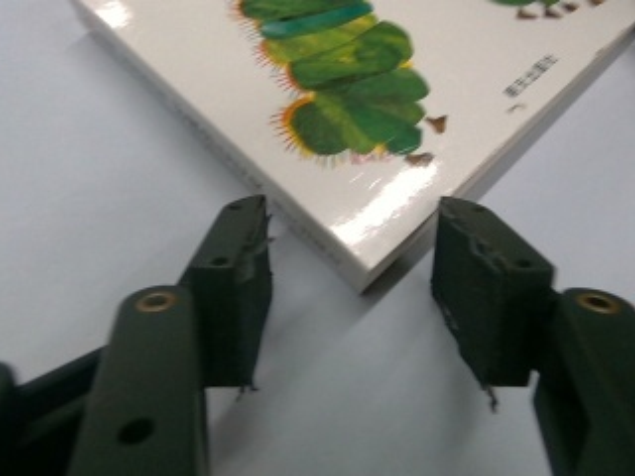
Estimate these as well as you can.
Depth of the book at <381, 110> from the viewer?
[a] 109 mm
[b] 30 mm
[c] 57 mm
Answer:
[a]
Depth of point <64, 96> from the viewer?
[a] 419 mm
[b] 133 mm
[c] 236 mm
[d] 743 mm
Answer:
[b]
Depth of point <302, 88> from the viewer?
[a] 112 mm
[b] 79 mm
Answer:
[a]
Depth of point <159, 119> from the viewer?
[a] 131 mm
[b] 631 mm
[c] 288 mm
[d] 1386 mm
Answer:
[a]
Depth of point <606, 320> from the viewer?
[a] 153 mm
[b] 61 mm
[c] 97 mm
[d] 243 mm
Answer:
[b]
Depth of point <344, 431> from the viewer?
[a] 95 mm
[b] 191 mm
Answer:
[a]
